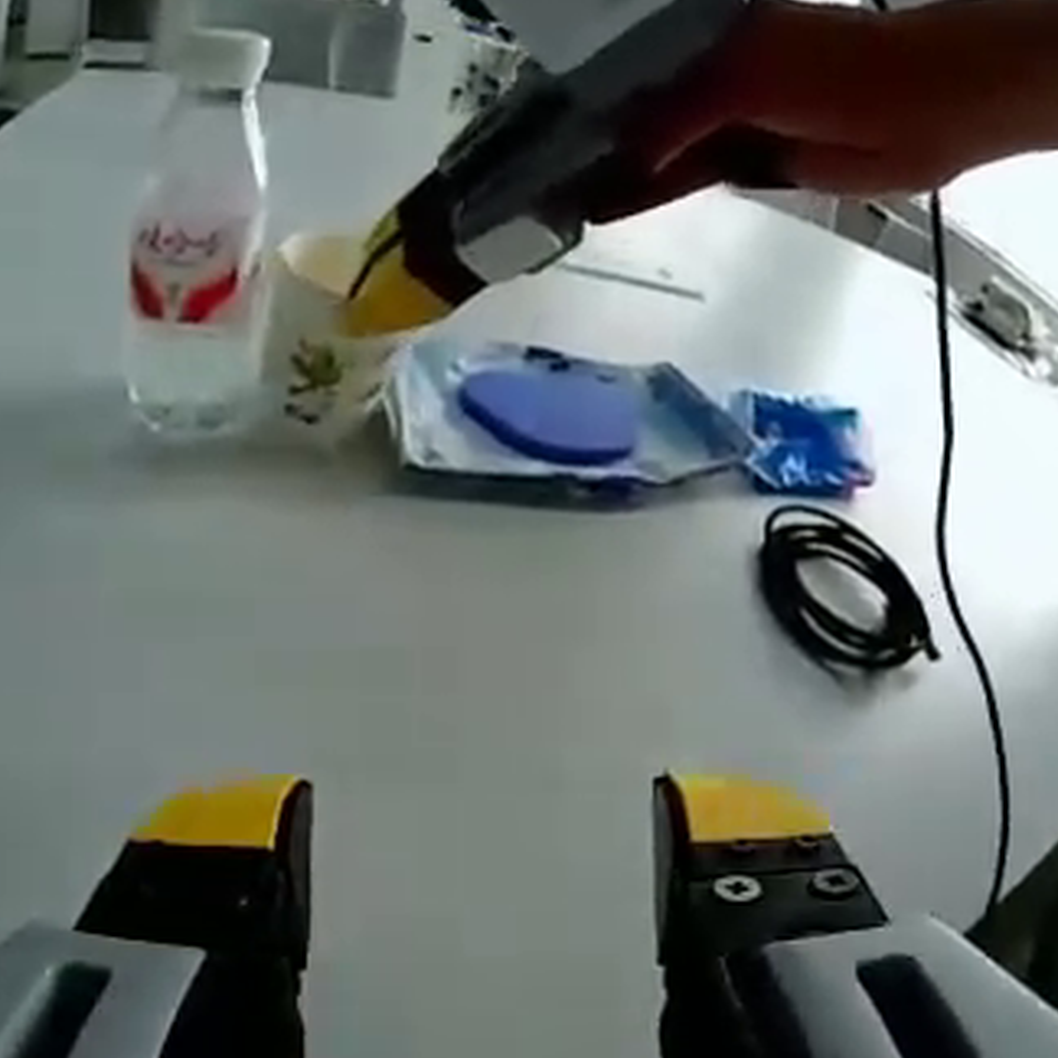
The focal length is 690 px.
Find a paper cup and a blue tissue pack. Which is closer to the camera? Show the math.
Paper cup: at (321, 373), depth ≈ 27.6 cm
Blue tissue pack: at (481, 413), depth ≈ 34.9 cm
Depths: 27.6 < 34.9
Answer: paper cup
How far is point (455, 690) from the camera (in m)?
0.235
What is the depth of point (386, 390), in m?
0.341
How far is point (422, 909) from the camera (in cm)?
17.2
